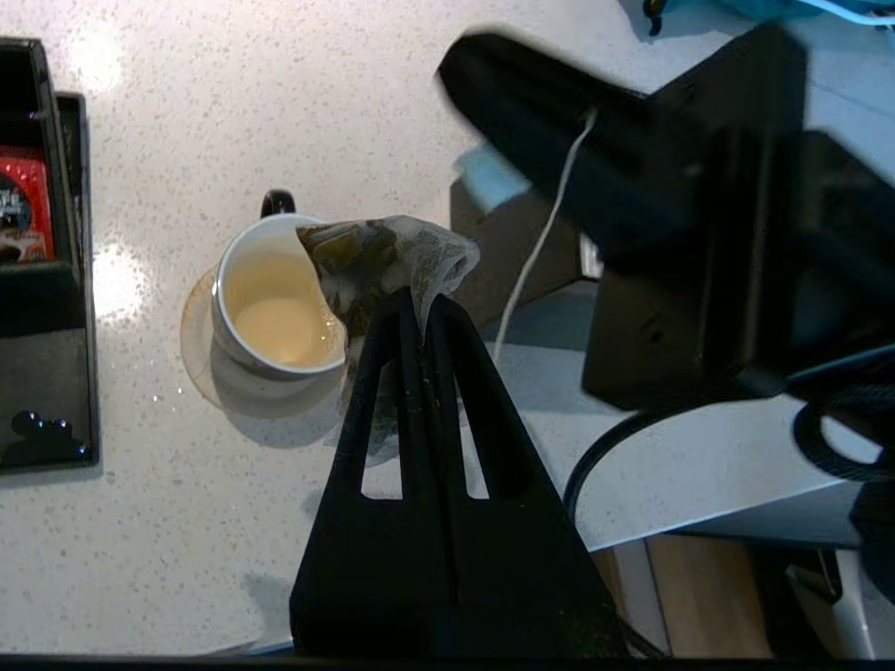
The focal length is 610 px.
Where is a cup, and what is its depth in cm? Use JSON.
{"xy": [276, 327], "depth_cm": 39.6}
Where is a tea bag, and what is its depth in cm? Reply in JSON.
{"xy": [376, 254], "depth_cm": 14.7}
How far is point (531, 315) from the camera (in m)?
0.396
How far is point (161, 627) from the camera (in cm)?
35.6
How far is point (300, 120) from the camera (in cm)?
46.0
